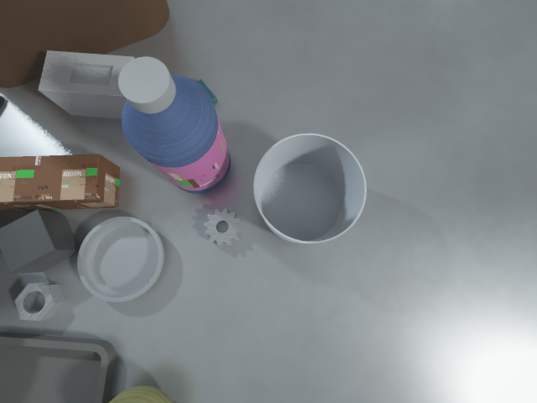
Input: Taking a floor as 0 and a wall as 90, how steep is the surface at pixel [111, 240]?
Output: 0 degrees.
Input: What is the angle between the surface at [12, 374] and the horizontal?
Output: 0 degrees.
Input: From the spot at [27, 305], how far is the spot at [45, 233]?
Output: 77 mm.
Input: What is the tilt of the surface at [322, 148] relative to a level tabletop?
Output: 87 degrees.
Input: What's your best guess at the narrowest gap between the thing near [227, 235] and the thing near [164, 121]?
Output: 23 mm.
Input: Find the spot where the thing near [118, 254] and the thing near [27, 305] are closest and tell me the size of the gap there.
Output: 30 mm.
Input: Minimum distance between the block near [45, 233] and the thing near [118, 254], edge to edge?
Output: 7 mm.
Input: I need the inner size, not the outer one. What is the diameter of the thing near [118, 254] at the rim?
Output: 73 mm.
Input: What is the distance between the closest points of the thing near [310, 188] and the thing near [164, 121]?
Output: 35 mm.
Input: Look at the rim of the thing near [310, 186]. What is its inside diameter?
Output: 91 mm.
